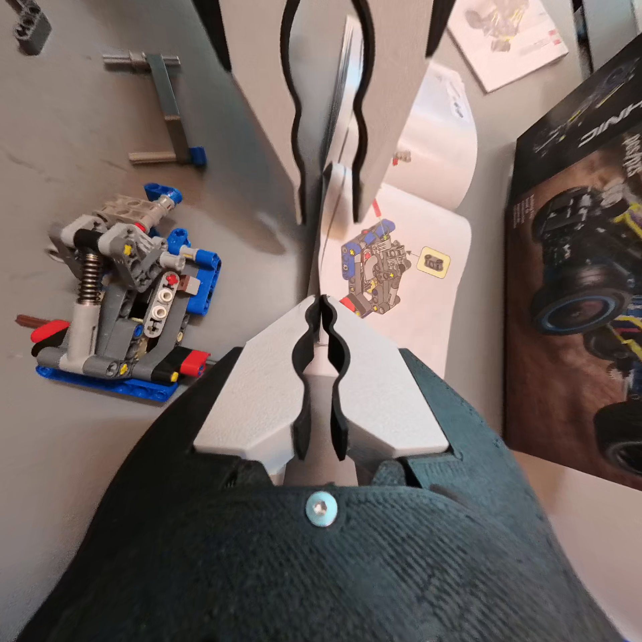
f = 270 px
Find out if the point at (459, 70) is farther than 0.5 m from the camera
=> nope
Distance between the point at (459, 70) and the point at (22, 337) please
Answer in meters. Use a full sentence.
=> The point at (22, 337) lies at a distance from the point at (459, 70) of about 0.362 m.
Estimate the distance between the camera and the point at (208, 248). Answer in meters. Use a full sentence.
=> The z-distance from the camera to the point at (208, 248) is 0.156 m.
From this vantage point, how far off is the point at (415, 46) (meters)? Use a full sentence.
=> From the viewpoint of this photo, the point at (415, 46) is 0.093 m away.
